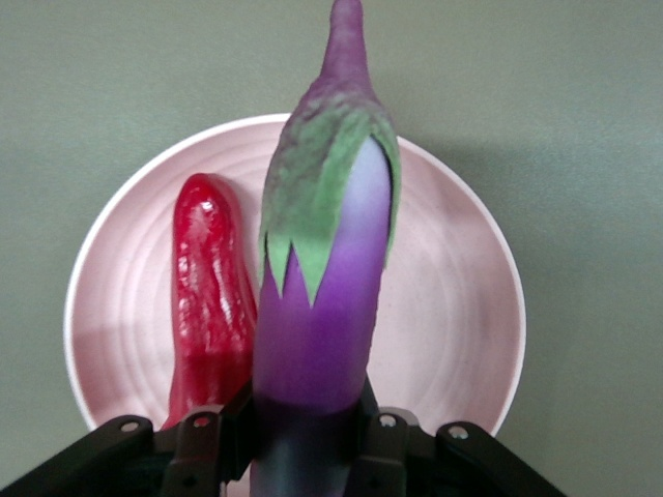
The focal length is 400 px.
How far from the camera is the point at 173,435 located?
116mm

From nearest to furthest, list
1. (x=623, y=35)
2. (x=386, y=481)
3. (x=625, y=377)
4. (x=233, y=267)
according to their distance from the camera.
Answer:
(x=386, y=481) < (x=233, y=267) < (x=623, y=35) < (x=625, y=377)

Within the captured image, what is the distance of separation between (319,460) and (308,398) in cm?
2.2

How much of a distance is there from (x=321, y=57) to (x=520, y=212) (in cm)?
11.8

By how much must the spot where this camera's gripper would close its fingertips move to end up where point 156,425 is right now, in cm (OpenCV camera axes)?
(-7.5, 2.0, 2.6)

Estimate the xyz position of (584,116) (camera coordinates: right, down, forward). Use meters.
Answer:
(0.117, -0.064, 0.186)

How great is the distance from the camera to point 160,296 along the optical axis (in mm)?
186

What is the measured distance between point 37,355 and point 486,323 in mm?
218

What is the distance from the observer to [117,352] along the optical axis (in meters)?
0.184

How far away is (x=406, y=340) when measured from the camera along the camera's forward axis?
196mm

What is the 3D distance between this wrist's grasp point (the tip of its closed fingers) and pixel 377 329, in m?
0.050

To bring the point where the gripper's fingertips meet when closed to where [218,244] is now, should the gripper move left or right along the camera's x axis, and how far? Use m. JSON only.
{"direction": "left", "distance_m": 0.035}

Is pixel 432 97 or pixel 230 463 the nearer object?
pixel 230 463

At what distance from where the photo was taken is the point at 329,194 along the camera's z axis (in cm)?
8.6

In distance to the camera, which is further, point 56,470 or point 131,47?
point 131,47

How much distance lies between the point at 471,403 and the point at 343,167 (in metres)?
0.154

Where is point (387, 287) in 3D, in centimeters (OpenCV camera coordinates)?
(2.5, 1.6, 19.1)

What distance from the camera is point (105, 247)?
0.168 meters

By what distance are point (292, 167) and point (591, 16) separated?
0.578 feet

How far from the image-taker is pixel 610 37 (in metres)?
0.180

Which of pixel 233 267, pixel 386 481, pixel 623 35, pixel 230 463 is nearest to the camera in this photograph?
pixel 386 481

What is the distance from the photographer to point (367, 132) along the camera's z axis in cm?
8.5

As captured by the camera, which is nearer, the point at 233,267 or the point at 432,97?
the point at 233,267

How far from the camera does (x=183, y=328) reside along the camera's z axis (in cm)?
15.6

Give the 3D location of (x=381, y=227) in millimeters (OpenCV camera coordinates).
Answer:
(11, -6, 93)

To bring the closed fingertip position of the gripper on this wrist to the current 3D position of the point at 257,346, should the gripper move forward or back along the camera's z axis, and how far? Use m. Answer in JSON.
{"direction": "back", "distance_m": 0.052}
